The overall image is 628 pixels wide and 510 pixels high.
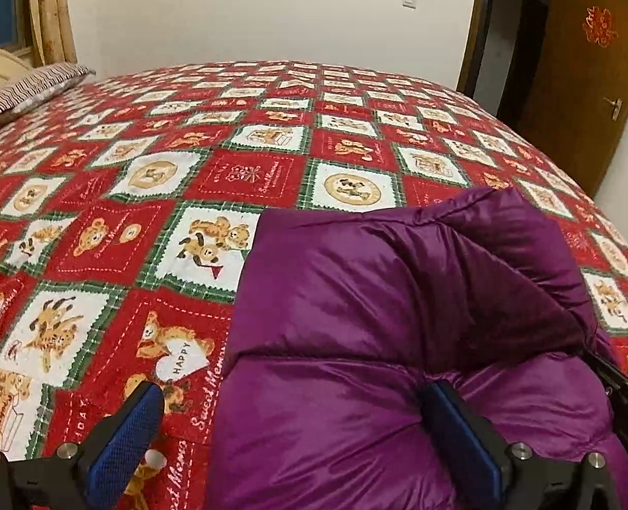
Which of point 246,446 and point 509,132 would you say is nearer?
point 246,446

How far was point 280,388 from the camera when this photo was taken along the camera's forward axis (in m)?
0.085

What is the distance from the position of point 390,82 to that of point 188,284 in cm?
87.9

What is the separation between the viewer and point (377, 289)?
103mm

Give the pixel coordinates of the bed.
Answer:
(238,181)

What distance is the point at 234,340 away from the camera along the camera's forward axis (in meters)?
0.100

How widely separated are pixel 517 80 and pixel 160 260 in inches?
169.10

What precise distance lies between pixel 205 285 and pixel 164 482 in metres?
0.117

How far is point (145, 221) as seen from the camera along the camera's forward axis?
0.223 m

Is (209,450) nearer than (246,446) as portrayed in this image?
No

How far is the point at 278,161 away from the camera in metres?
0.298

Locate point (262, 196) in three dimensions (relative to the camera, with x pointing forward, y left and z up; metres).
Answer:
(0.253, 0.042, 0.049)

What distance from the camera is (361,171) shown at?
0.306 meters

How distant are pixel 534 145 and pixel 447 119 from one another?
7.218 ft

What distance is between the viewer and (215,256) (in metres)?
0.202

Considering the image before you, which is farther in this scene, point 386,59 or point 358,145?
point 386,59

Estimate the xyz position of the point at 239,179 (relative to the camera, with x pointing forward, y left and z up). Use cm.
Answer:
(27.0, 6.6, 6.9)

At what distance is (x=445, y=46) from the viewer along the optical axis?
1.610 meters

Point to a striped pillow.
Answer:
(19, 95)
